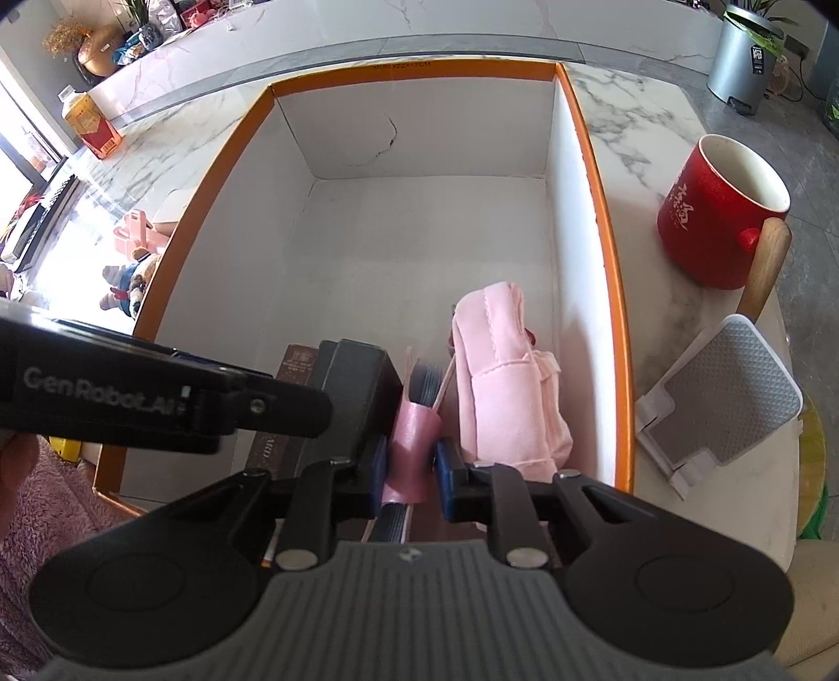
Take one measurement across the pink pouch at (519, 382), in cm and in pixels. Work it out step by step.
Actual size ≈ 4.2 cm
Edge pixels: (457, 393), (559, 376)
Size in the image = √((559 - 457)² + (393 - 376)²) = 103 px
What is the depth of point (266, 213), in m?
0.281
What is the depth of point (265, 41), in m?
1.382
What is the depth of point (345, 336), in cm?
28.5
